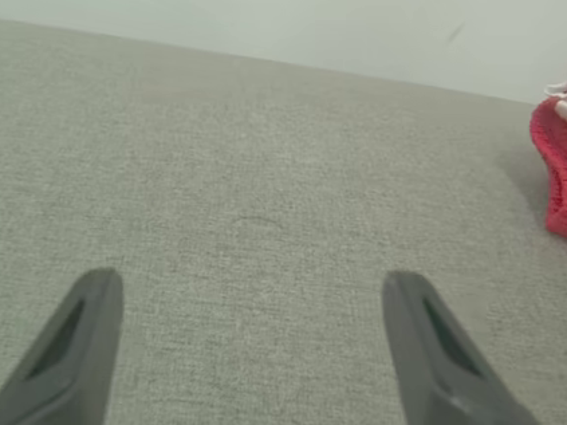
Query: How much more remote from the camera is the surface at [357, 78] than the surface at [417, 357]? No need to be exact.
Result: 0.38 metres
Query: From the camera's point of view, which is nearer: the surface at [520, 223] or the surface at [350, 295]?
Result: the surface at [350, 295]
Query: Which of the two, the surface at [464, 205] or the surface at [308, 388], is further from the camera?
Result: the surface at [464, 205]
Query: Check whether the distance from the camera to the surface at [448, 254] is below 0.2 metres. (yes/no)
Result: no
